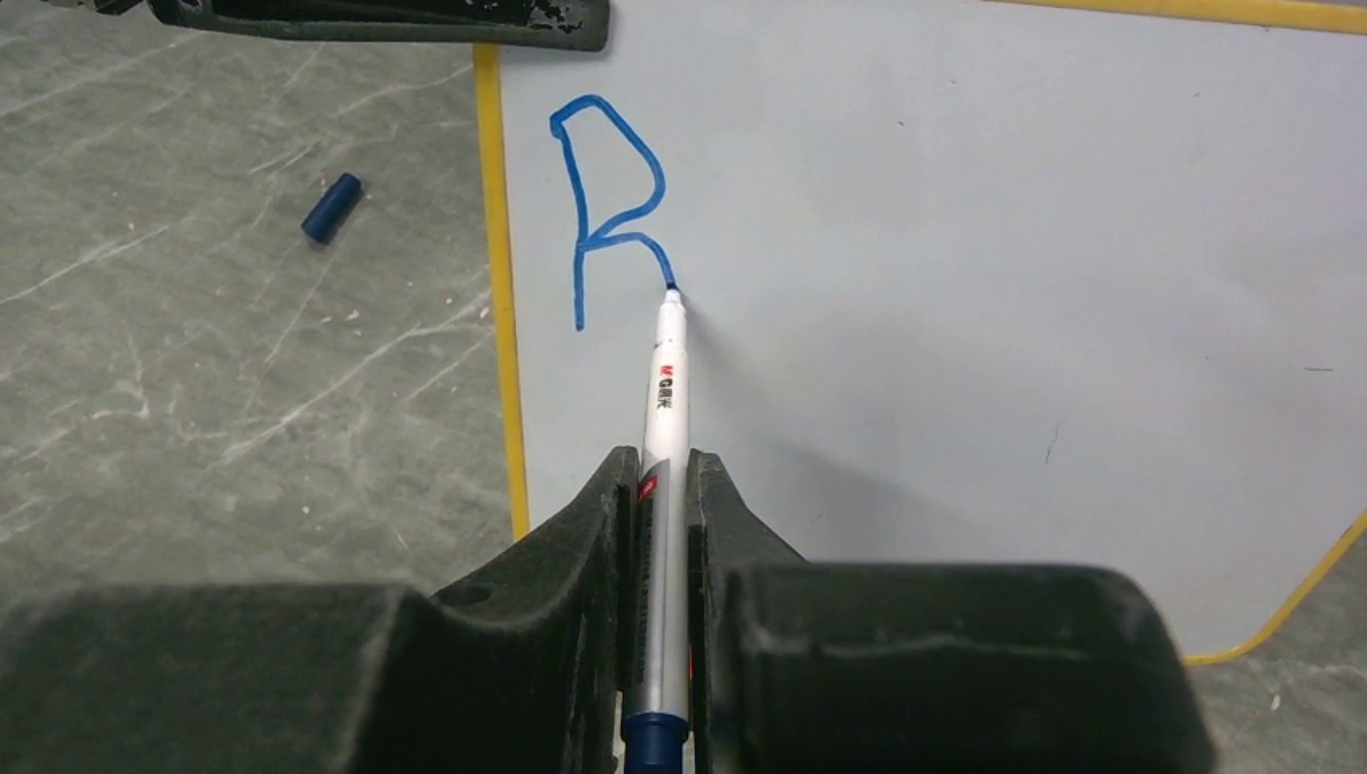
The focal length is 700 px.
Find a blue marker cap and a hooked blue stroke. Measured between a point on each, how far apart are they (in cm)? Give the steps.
Blue marker cap: pixel (339, 200), depth ≈ 38.3 cm
Hooked blue stroke: pixel (590, 241), depth ≈ 20.1 cm
Gap in the image plane ≈ 17.7 cm
Depth gap = 38.3 - 20.1 = 18.2 cm
Straight-line distance = √(gap in the image plane² + depth gap²) = √(17.7² + 18.2²) = 25.4 cm
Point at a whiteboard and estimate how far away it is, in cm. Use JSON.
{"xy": [1003, 221], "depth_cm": 20.5}
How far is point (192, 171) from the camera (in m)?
0.38
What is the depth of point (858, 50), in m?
0.17
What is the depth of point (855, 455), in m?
0.25
